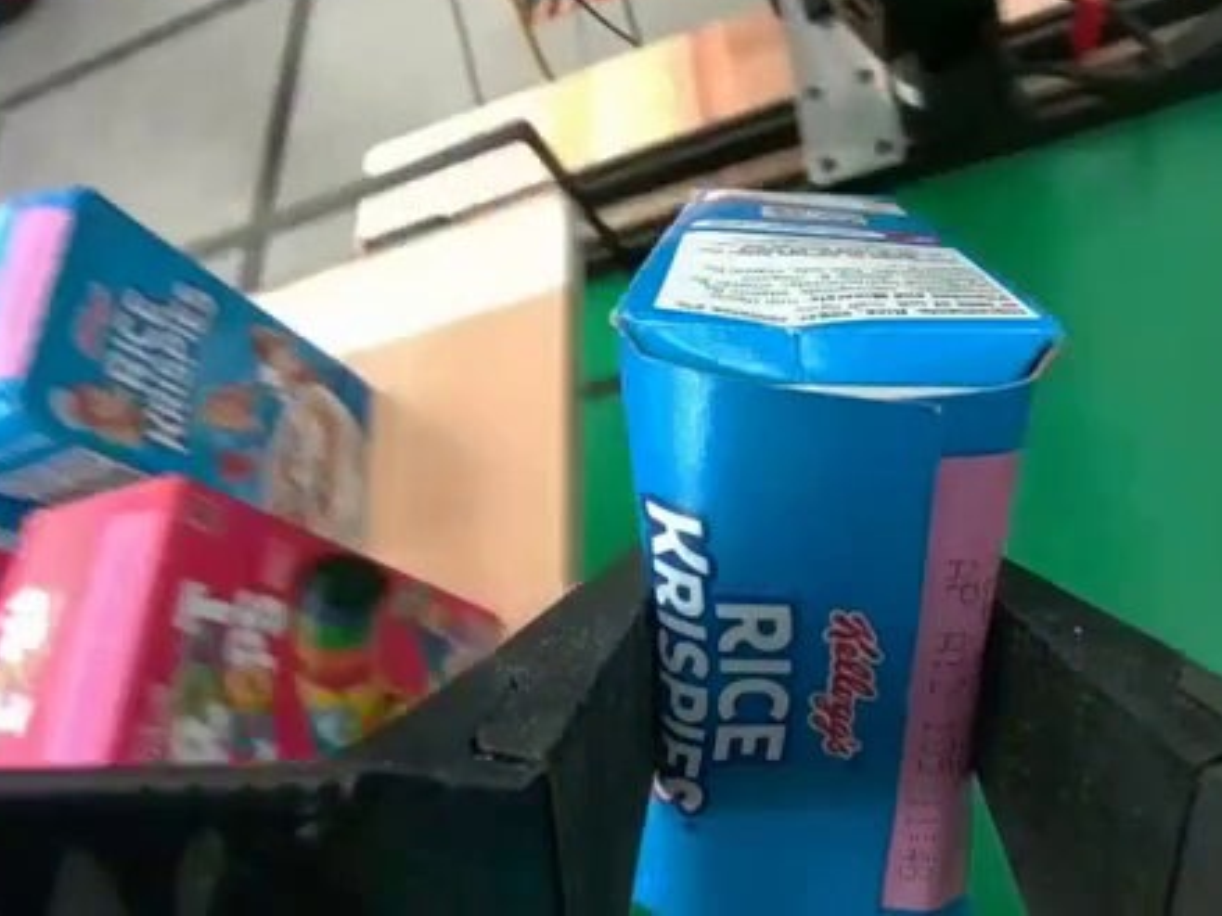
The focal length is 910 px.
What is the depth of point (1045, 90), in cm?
44.6
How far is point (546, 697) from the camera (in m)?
0.07
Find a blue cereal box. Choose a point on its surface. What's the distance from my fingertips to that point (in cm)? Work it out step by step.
Where the fingertips would meet: pixel (809, 580), depth ~ 11.0 cm
Blue cereal box: pixel (833, 354), depth ~ 7.8 cm
Ahead = object depth - fingertip depth = 7.8 - 11.0 = -3.2 cm
Right of the fingertips ~ -0.1 cm
Down from the fingertips ~ -2.5 cm
Straight-line distance = sqrt(ahead**2 + right**2 + down**2) = sqrt((-3.2)**2 + (-0.1)**2 + (-2.5)**2) = 4.1 cm
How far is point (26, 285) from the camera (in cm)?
22.7
